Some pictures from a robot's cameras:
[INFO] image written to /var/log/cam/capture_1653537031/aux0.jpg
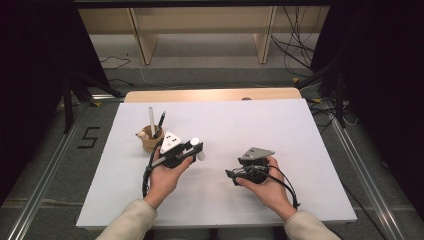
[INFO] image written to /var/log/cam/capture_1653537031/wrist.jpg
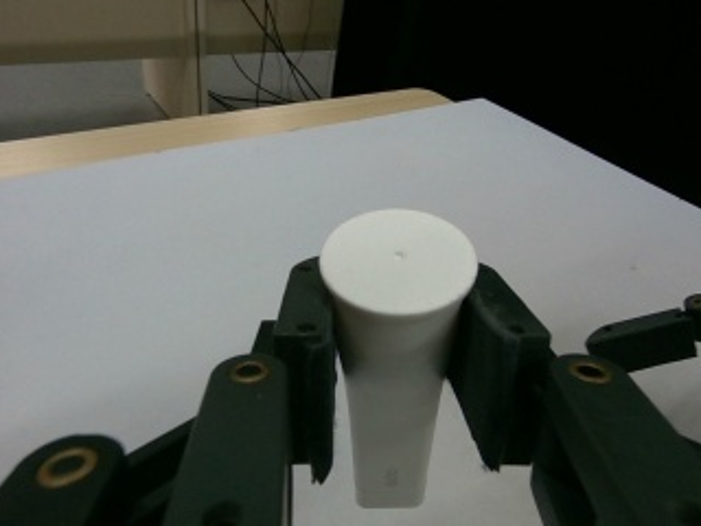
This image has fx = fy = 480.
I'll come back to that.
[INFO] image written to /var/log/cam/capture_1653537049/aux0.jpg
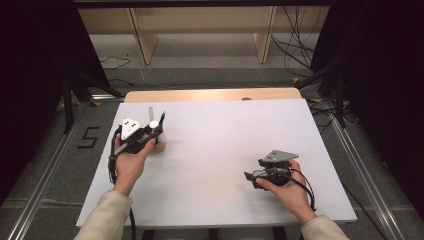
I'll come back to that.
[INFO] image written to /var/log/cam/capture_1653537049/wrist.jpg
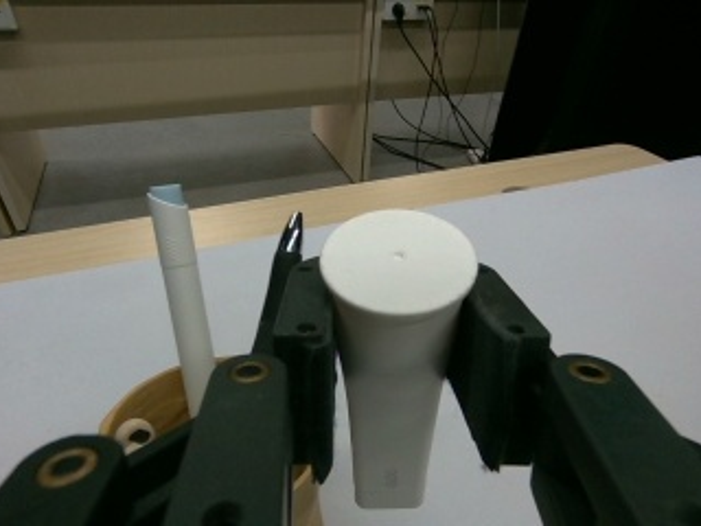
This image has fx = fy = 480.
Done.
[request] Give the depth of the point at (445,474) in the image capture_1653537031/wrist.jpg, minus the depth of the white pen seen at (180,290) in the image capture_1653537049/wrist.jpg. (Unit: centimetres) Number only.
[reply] 4.0
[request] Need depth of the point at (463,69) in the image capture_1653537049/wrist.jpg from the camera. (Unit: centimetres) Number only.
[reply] 172.0
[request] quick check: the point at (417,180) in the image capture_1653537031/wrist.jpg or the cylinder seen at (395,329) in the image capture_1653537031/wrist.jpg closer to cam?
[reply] cylinder seen at (395,329) in the image capture_1653537031/wrist.jpg
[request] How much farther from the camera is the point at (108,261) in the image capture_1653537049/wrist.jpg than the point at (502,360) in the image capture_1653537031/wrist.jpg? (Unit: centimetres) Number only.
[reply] 31.8
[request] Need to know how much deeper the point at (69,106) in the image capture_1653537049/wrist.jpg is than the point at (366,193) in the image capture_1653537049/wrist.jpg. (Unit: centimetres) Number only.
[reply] 89.7
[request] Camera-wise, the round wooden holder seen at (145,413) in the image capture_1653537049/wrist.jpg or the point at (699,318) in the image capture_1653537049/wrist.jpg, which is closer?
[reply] round wooden holder seen at (145,413) in the image capture_1653537049/wrist.jpg
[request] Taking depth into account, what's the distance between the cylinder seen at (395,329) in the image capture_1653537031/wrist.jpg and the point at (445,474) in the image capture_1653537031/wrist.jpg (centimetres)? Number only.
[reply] 15.1
